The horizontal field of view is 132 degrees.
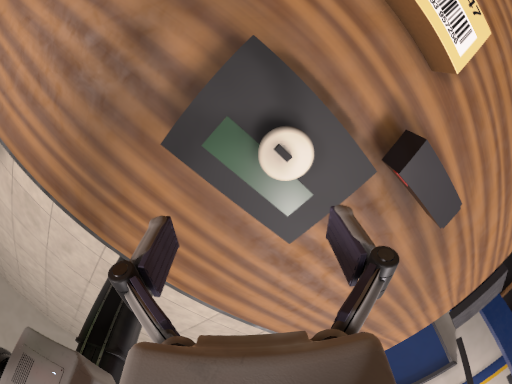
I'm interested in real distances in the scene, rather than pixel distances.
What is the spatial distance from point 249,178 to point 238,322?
2.223 metres

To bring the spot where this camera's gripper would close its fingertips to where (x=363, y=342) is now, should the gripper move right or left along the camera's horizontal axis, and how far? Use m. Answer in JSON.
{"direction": "right", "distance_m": 0.031}

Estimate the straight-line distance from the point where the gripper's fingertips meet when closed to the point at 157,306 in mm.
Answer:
75

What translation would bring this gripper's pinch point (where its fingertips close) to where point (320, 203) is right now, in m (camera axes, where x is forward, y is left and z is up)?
(0.095, -0.072, 0.009)

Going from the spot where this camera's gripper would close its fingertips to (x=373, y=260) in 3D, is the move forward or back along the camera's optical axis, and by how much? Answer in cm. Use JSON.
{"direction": "back", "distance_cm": 4.9}

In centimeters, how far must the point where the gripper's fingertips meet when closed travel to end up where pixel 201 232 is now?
20.1

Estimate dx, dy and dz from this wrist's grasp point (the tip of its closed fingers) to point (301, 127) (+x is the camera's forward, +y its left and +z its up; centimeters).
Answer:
(5.6, -4.4, 7.9)

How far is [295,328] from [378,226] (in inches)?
13.22

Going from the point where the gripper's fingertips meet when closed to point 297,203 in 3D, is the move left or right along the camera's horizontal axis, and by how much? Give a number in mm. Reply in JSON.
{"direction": "right", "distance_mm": 46}

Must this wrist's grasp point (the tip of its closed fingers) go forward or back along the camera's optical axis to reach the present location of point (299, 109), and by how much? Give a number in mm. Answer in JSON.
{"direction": "forward", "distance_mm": 48}

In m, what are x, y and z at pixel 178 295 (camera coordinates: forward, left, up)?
(1.756, 0.692, -0.924)

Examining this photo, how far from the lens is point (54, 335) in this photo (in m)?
2.553

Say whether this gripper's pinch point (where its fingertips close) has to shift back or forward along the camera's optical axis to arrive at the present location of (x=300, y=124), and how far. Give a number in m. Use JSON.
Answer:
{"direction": "forward", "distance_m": 0.054}

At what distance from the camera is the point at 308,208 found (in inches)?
9.14

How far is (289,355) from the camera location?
0.143 feet

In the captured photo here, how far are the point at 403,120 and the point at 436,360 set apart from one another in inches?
121.95

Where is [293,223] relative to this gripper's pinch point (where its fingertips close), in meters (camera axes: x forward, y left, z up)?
(0.107, -0.044, -0.013)

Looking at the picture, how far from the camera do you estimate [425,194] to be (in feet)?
0.724

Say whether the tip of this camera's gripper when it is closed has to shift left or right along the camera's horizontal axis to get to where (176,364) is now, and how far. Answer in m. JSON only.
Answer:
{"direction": "left", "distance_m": 0.017}

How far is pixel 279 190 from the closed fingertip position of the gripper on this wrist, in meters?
0.092
